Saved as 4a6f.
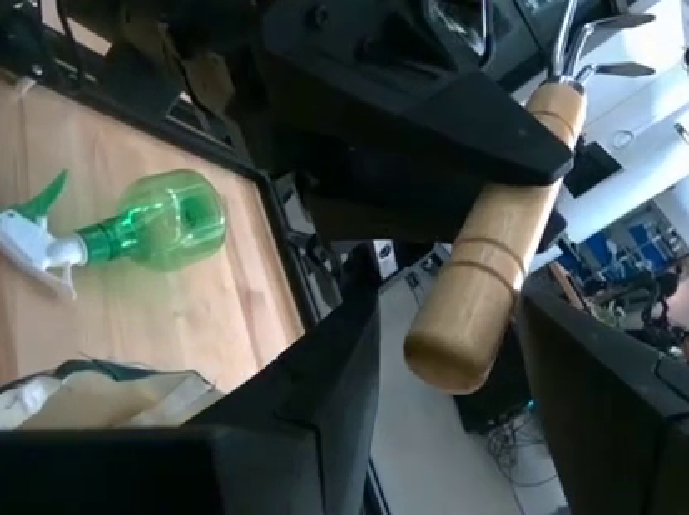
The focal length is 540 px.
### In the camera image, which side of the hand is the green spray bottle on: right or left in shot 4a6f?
left

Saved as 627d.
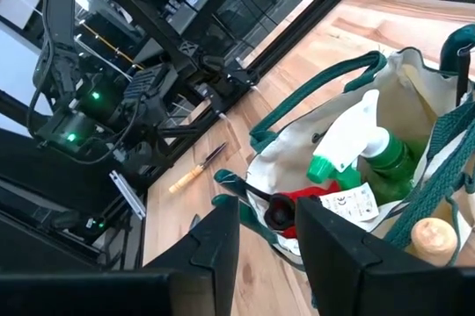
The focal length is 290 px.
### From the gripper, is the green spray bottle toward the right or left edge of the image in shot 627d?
right

